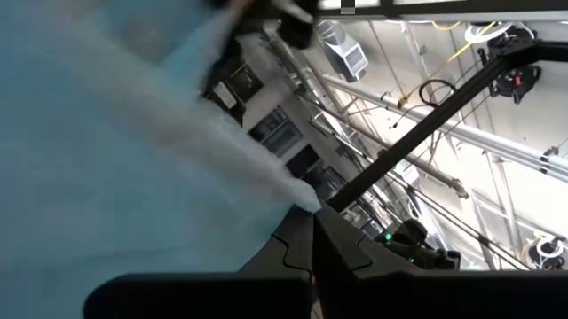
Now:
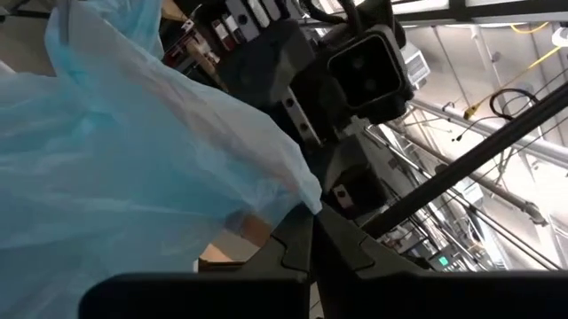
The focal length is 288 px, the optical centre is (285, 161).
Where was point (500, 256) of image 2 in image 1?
[435, 228]
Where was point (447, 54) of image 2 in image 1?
[382, 47]
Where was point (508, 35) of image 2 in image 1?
[431, 31]
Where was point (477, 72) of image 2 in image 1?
[408, 63]
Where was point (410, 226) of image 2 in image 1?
[358, 209]
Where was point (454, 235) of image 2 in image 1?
[397, 213]
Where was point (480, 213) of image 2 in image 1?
[417, 192]
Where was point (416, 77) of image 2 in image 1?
[356, 68]
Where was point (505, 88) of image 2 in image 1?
[431, 78]
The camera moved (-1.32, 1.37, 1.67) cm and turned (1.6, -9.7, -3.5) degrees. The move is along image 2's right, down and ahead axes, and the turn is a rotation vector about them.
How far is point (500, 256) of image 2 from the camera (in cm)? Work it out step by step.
In image 1: (435, 228)
Lens distortion: small
Corrected for the turn = (435, 228) rotated by (-1.6, 9.7, 3.5) degrees = (500, 256)
Parallax in x = 500 - 500 = 0 px, too small to triangulate
Depth by eye ≈ 419.7 cm
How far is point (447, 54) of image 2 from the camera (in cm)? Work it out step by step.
In image 1: (382, 47)
Lens distortion: small
Corrected for the turn = (382, 47) rotated by (-1.6, 9.7, 3.5) degrees = (446, 56)
Parallax in y = 56 - 54 = 2 px, too small to triangulate
Depth by eye ≈ 337.4 cm
